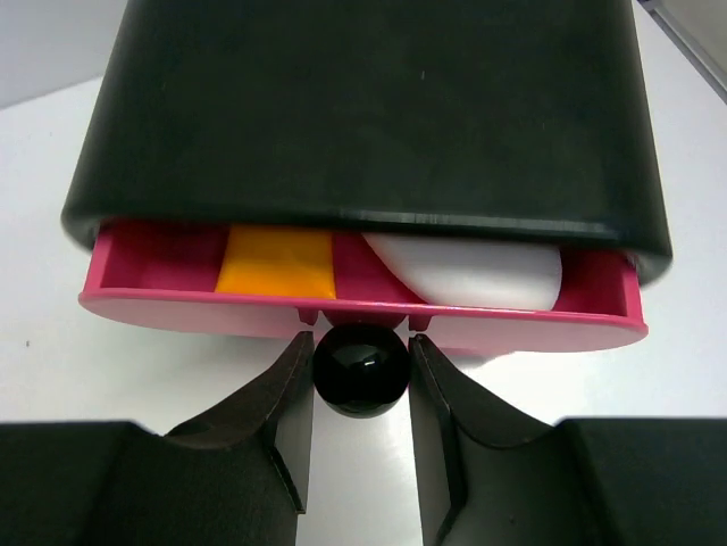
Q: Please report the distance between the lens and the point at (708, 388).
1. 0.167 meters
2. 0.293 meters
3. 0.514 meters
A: 2. 0.293 meters
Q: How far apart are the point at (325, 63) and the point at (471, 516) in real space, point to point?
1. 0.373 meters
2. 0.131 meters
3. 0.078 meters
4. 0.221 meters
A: 2. 0.131 meters
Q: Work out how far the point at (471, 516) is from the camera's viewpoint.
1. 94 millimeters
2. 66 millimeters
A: 2. 66 millimeters
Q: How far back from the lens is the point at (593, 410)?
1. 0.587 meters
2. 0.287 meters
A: 2. 0.287 meters
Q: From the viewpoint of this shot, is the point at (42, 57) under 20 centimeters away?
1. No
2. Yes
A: 1. No
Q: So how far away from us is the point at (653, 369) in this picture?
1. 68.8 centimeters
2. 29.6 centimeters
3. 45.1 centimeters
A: 2. 29.6 centimeters
